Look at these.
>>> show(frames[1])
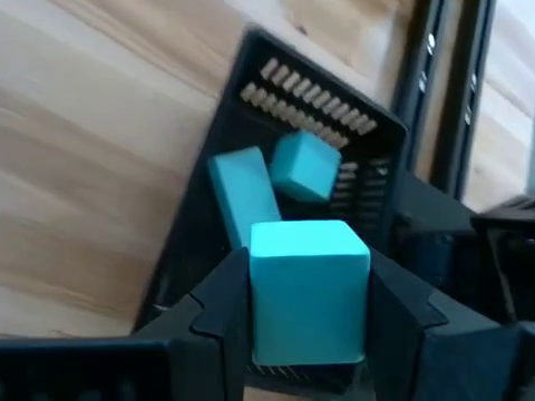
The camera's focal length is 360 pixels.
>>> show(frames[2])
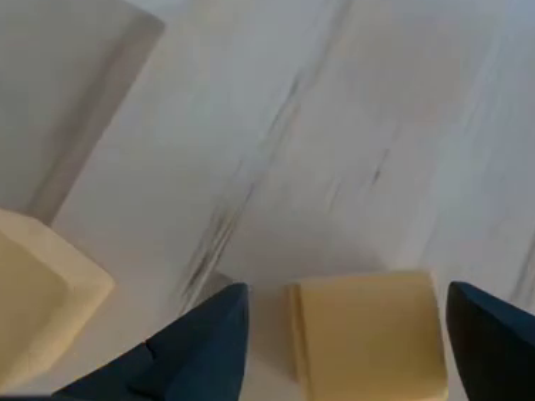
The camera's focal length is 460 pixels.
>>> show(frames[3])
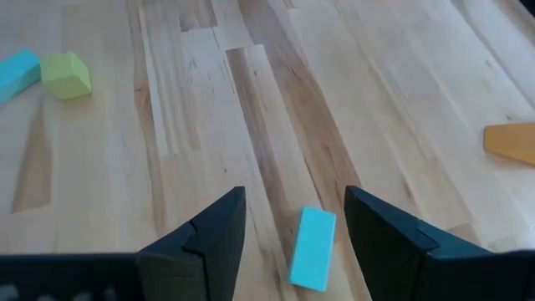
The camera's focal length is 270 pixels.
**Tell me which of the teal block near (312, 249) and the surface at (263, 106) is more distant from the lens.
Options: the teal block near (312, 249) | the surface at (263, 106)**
the surface at (263, 106)

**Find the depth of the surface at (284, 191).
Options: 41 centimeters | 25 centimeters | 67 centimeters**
25 centimeters

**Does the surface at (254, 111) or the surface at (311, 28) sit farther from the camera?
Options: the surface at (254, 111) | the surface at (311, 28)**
the surface at (311, 28)

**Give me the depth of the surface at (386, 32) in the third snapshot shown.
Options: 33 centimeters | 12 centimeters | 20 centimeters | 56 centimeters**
33 centimeters

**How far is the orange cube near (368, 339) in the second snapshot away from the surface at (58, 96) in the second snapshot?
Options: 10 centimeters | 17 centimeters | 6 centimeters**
10 centimeters

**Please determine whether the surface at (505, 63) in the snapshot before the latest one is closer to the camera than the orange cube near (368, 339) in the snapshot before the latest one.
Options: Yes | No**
No

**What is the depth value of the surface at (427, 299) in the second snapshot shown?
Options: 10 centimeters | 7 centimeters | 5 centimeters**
10 centimeters

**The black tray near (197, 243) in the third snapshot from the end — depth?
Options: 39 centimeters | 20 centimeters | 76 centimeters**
20 centimeters

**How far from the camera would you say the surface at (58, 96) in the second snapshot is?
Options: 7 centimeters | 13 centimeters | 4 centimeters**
13 centimeters

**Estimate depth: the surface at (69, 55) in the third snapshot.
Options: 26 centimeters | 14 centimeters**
26 centimeters

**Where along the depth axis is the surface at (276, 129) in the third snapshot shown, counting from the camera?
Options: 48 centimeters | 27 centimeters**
27 centimeters

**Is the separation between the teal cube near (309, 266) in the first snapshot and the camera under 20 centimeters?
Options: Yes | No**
Yes

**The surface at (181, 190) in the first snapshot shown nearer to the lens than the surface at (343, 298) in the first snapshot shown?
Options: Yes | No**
No

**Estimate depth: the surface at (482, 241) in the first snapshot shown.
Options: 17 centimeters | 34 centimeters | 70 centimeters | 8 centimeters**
17 centimeters

